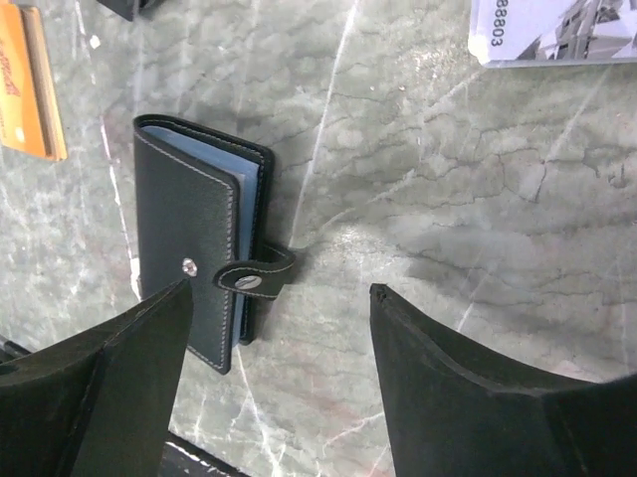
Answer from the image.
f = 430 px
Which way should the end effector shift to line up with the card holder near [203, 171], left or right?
left
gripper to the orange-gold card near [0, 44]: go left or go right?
left
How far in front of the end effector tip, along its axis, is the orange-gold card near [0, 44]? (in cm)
17.1cm
